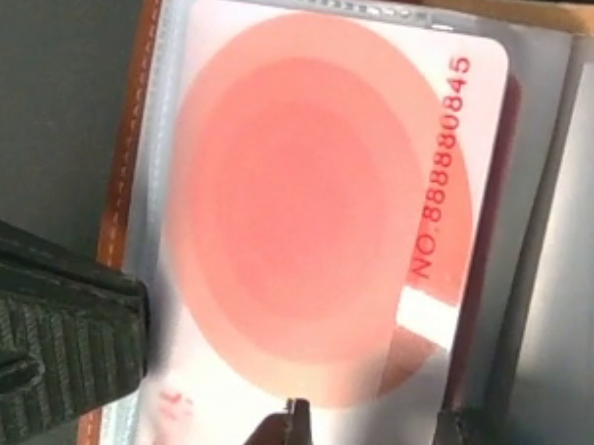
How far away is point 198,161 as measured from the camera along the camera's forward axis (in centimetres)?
12.0

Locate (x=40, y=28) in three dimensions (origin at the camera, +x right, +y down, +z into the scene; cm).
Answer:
(-6.1, -4.6, 18.4)

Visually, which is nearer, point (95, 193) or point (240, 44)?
point (240, 44)

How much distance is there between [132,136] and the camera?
0.499 ft

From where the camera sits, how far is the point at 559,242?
90 mm

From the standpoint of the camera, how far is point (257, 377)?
11.3cm

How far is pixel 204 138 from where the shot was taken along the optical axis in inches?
4.65

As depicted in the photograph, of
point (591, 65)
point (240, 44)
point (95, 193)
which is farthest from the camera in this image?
point (95, 193)

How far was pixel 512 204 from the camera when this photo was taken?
0.091 m

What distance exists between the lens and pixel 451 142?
9.1 centimetres

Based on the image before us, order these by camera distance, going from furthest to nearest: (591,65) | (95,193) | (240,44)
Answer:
(95,193) → (240,44) → (591,65)

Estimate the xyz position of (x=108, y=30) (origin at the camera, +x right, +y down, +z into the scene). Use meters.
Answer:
(-0.040, -0.041, 0.164)

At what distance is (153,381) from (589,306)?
0.074 m

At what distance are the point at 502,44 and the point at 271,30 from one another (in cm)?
3.4

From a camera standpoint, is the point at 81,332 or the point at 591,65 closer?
the point at 591,65

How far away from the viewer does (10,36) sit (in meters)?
0.194

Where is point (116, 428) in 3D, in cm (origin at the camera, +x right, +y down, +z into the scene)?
(-3.1, 3.6, 13.9)

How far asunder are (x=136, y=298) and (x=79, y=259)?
1.1cm

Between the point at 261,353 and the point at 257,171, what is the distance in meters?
0.026

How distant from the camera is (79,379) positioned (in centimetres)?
12.0

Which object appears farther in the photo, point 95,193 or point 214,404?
point 95,193

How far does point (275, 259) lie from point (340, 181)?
0.053ft

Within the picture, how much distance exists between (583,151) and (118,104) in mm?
103
